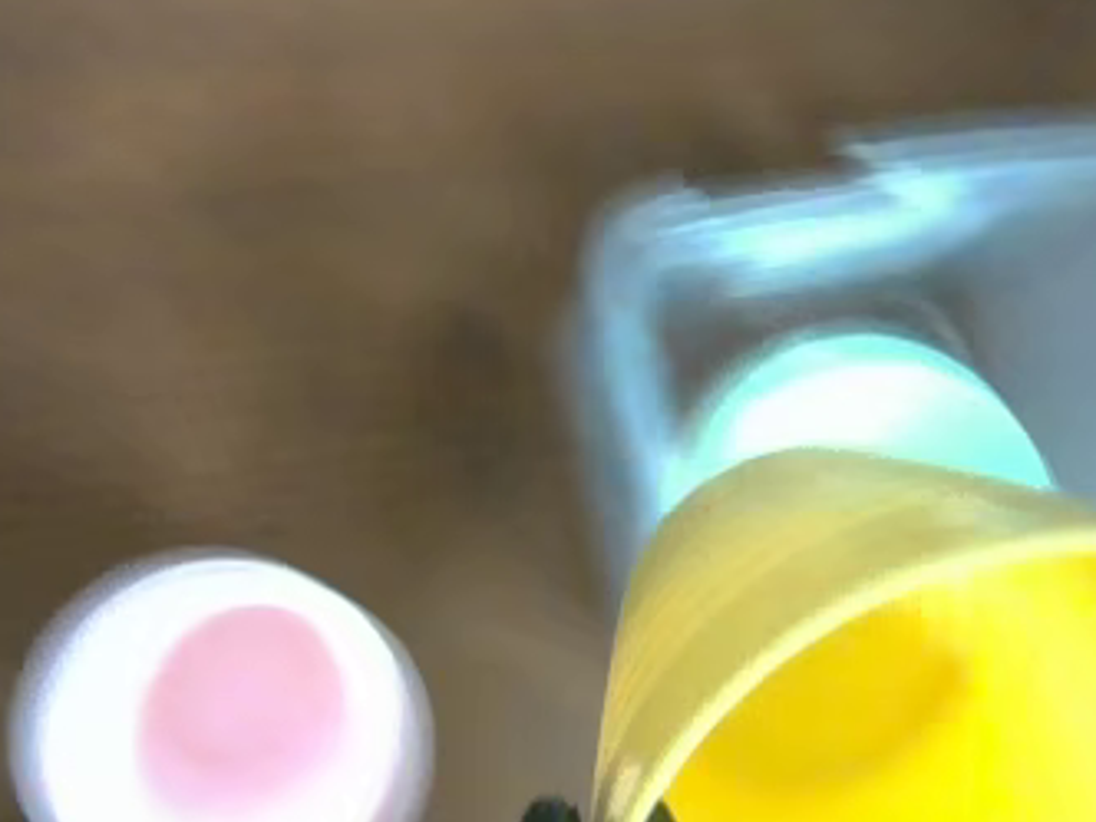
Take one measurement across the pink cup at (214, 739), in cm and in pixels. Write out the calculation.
Actual size ~ 11.8 cm
Edges: (23, 676), (417, 807)
Size in the image = sqrt((417 - 23)**2 + (807 - 676)**2) = 415 px
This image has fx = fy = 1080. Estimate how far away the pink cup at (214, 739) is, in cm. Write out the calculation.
Distance = focal length * actual size / size in the image = 1080 * 11.8 / 415 = 30.7 cm
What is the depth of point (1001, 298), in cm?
37.7
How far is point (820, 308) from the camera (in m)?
0.37
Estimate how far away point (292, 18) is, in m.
0.33
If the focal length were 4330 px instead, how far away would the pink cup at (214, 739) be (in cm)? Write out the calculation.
Distance = focal length * actual size / size in the image = 4330 * 11.8 / 415 = 123.1 cm
